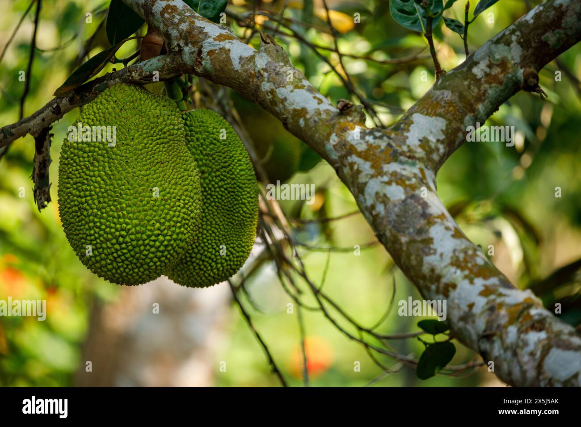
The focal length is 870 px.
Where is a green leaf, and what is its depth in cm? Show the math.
Position in the image: (87, 70)
Endpoints: (55, 96), (124, 40)
Apparent size = √((124 − 55)² + (96 − 40)²) = 89 px
True size ≈ 15.6 cm
Depth = focal length × true size ÷ apparent size = 870 × 15.6 ÷ 89 = 152.5 cm
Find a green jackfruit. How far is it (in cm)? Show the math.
Position in the image: (129, 187)
Endpoints: (128, 283), (131, 86)
Apparent size = √((131 − 128)² + (283 − 86)²) = 197 px
True size ≈ 33.3 cm
Depth = focal length × true size ÷ apparent size = 870 × 33.3 ÷ 197 = 147.1 cm
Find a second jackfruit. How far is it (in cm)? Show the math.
Position in the image: (219, 203)
Endpoints: (214, 283), (221, 116)
Apparent size = √((221 − 214)² + (283 − 116)²) = 167 px
True size ≈ 31.4 cm
Depth = focal length × true size ÷ apparent size = 870 × 31.4 ÷ 167 = 163.6 cm
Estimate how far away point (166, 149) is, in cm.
150.9
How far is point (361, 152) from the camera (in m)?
1.304
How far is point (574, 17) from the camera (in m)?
1.385
